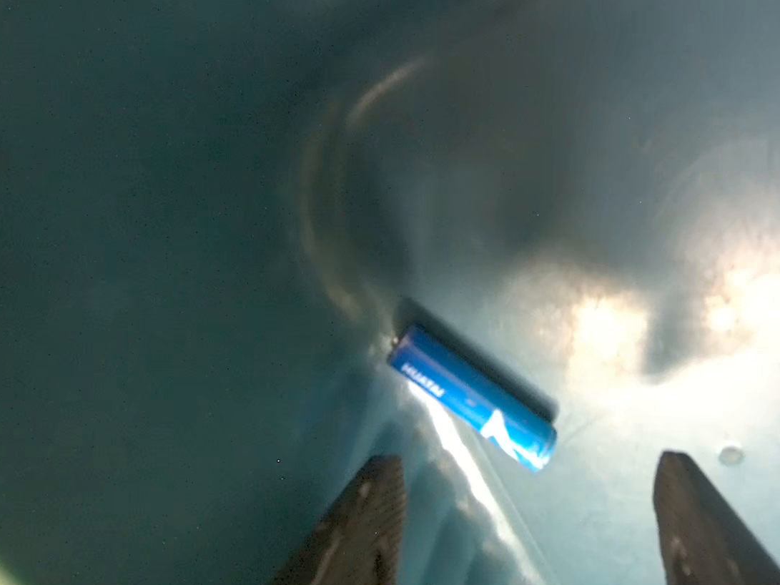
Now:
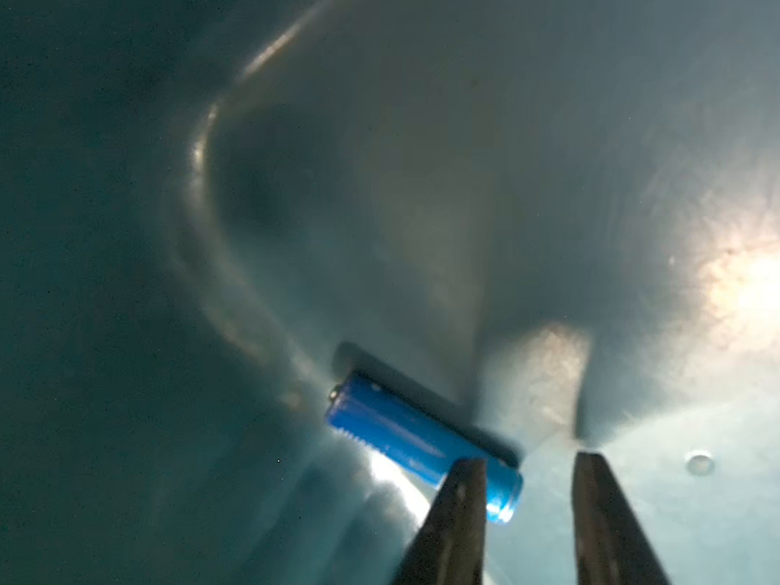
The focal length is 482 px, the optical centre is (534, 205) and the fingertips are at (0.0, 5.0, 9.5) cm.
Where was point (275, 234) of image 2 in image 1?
[375, 214]
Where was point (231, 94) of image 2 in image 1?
[360, 106]
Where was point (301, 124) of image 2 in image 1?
[410, 137]
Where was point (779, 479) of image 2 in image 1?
out of view
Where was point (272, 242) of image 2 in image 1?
[372, 220]
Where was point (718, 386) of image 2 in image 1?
[754, 385]
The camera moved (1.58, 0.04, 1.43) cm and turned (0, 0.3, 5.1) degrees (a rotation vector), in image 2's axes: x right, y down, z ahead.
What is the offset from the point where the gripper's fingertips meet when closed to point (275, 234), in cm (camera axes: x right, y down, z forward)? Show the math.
Same point in image 1: (375, 214)
Lens distortion: small
Corrected for the turn = (375, 214) rotated by (0, -0.3, -5.1) degrees = (374, 228)
Disparity in x = 374 - 275 = 99 px
Pixels from centre = 374 - 534 = -160 px
Depth = (focal length * move right - pixels from centre * move ahead) / disparity = (482 * 1.58 - (-160) * 1.43) / 99 = (761.56 - (-228.8)) / 99 = 990.36 / 99 = 10.0 cm
Right of the camera = (x - centre x) * depth / focal length = (275 - 534) * 10.0 / 482 = -5.4 cm
Down from the camera = (y - centre y) * depth / focal length = (234 - 205) * 10.0 / 482 = 0.6 cm
From the fingertips = (right, down, depth) - fingertips = (-5.4, 0.6, 10.0) - (0.0, 5.0, 9.5) = (-5.4, -4.4, 0.5) cm
If I closed now, would that point be between the fingertips? no
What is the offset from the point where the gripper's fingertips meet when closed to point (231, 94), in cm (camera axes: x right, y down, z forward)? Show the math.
Same point in image 1: (360, 106)
Lens distortion: small
Corrected for the turn = (360, 106) rotated by (0, -0.3, -5.1) degrees = (349, 122)
Disparity in x = 349 - 231 = 118 px
Pixels from centre = 349 - 534 = -185 px
Depth = (focal length * move right - pixels from centre * move ahead) / disparity = (482 * 1.58 - (-185) * 1.43) / 118 = (761.56 - (-264.55)) / 118 = 1026.11 / 118 = 8.7 cm
Right of the camera = (x - centre x) * depth / focal length = (231 - 534) * 8.7 / 482 = -5.5 cm
Down from the camera = (y - centre y) * depth / focal length = (94 - 205) * 8.7 / 482 = -2.0 cm
From the fingertips = (right, down, depth) - fingertips = (-5.5, -2.0, 8.7) - (0.0, 5.0, 9.5) = (-5.5, -7.0, -0.8) cm
If I closed now, would that point be between the fingertips? no
